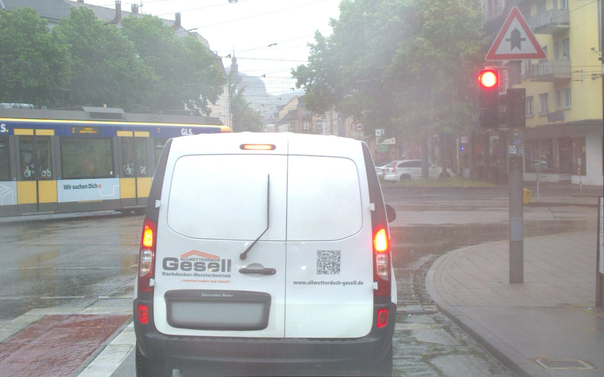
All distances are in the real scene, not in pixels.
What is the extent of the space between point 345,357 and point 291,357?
345 mm

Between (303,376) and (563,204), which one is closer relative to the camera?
(303,376)

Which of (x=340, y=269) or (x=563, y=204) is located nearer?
(x=340, y=269)

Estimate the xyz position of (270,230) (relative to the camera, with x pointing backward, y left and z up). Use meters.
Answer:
(-6.85, 0.19, -0.29)

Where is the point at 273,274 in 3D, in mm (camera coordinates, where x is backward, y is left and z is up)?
(-6841, 170, -568)

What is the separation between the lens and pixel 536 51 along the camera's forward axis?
48.1 feet

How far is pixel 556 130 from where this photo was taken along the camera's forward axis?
11.8m

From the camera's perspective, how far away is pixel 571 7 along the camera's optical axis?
38.3ft

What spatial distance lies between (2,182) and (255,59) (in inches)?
940

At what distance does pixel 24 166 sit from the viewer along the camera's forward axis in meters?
30.1

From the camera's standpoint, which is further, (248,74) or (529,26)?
(529,26)

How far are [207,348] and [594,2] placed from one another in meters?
6.48

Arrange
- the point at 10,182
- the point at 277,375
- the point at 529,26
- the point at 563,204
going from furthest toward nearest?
the point at 10,182
the point at 529,26
the point at 563,204
the point at 277,375

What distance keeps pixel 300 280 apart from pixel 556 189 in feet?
18.9

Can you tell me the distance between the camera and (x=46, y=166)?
3120cm

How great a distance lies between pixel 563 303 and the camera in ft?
41.5

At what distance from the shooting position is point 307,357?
6789 mm

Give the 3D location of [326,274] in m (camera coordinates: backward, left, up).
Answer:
(-6.87, -0.17, -0.57)

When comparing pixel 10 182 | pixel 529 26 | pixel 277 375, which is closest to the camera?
pixel 277 375

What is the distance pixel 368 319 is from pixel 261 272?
0.74 m

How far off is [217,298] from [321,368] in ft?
2.61

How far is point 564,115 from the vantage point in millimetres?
11765

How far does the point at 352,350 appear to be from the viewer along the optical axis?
6.78m
